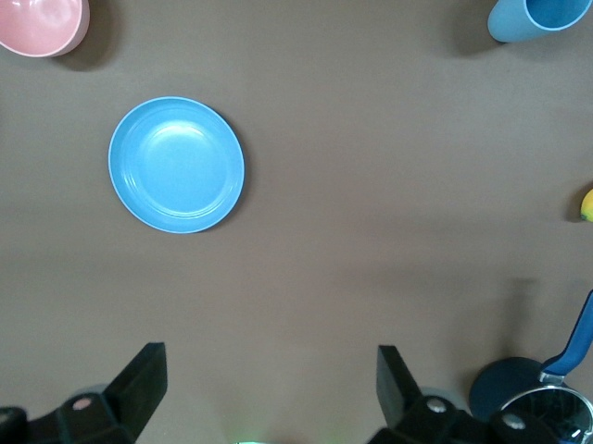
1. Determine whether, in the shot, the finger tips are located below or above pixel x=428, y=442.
above
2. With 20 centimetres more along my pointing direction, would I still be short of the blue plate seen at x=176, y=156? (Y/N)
Y
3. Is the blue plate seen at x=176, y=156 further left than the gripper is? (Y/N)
Y
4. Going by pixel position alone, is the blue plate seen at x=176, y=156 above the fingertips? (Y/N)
Y
